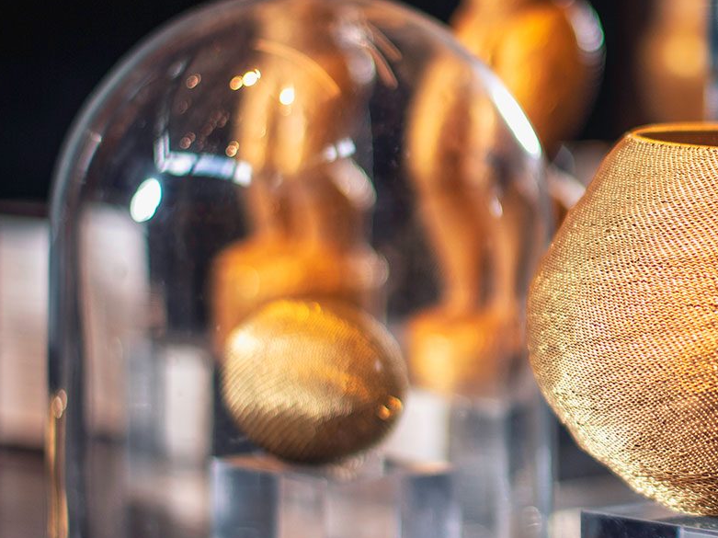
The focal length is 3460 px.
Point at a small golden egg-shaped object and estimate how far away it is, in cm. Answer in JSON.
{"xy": [313, 380], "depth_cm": 82.2}
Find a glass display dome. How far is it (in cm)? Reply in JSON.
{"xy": [297, 340], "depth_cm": 82.6}
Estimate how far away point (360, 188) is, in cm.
89.0
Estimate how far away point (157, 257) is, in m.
0.878
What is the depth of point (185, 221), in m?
0.874
